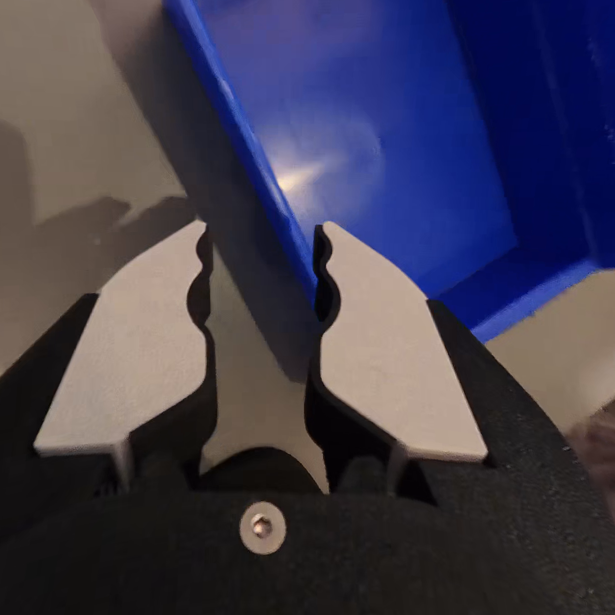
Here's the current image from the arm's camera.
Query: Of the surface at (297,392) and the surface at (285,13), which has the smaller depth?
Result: surface at (285,13)
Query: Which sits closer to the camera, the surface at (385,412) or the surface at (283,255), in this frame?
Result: surface at (385,412)
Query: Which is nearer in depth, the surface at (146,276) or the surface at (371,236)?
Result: surface at (146,276)
